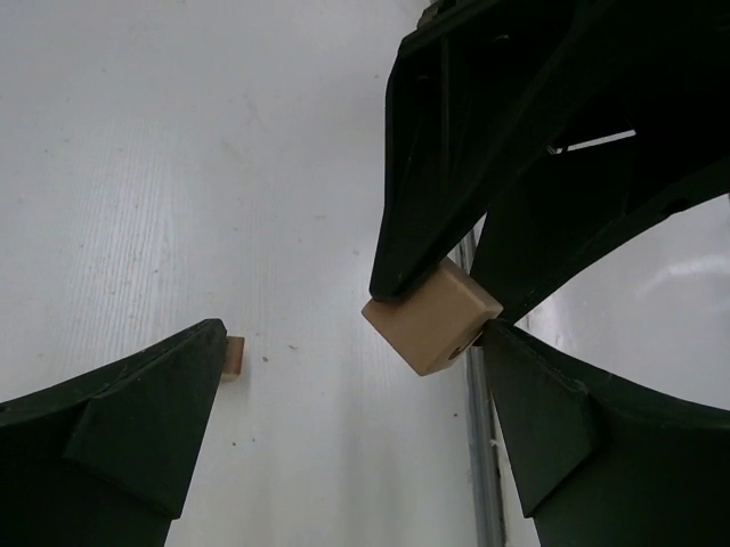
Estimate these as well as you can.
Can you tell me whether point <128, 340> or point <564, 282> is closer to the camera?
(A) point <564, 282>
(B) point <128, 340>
A

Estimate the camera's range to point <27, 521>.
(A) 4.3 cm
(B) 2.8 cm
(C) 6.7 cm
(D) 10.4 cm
C

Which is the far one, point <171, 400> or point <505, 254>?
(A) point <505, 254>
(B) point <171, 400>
A

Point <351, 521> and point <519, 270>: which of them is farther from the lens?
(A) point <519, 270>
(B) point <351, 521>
B

